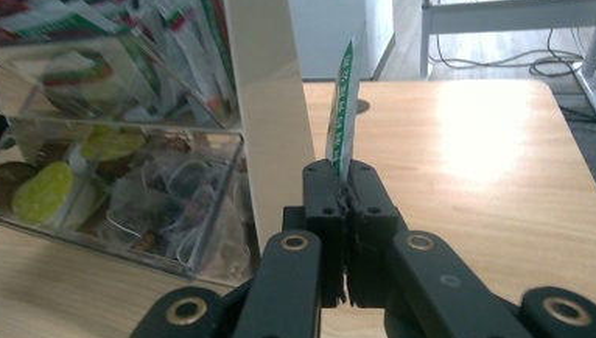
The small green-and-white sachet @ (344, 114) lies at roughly 11 centimetres from the camera.
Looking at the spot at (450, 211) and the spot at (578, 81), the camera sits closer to the spot at (450, 211).
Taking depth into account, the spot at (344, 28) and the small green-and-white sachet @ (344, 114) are 183 centimetres apart.
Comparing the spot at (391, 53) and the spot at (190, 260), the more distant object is the spot at (391, 53).
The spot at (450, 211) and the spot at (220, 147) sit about 21 centimetres from each other.
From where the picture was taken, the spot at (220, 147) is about 28 centimetres away.
